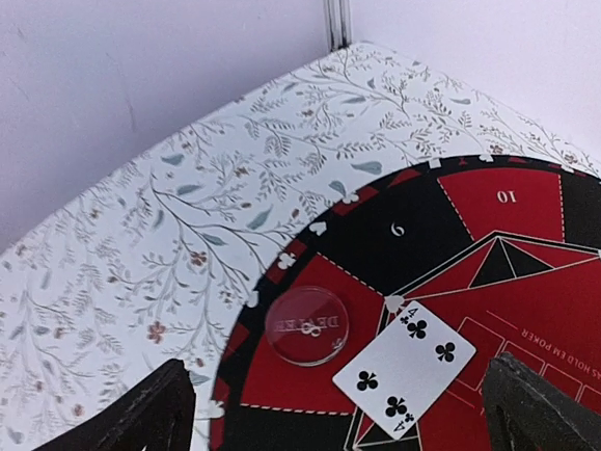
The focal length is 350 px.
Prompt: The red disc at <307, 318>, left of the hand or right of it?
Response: The red disc at <307, 318>? left.

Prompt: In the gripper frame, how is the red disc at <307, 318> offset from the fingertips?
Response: Move 2.0 cm left, 9.4 cm down and 12.3 cm forward.

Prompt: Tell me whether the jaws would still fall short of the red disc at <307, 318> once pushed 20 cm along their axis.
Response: no

